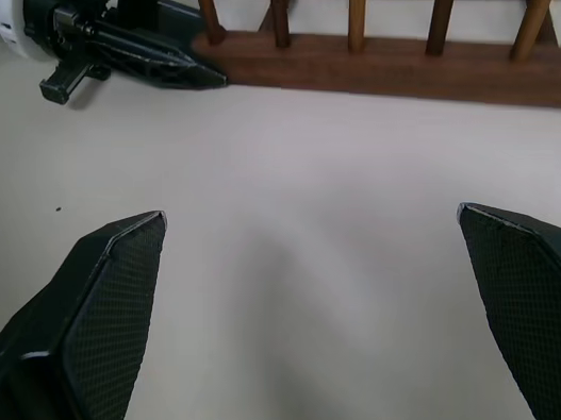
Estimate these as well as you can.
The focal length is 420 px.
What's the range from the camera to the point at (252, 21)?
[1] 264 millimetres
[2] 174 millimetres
1

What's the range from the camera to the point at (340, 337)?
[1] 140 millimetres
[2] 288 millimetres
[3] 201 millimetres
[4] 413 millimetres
1

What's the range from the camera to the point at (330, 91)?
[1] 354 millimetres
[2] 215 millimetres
2

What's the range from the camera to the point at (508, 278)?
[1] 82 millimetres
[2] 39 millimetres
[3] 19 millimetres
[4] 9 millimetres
1

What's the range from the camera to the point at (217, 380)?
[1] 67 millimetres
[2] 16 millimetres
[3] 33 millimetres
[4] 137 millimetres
4

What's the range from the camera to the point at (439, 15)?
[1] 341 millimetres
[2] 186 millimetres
2

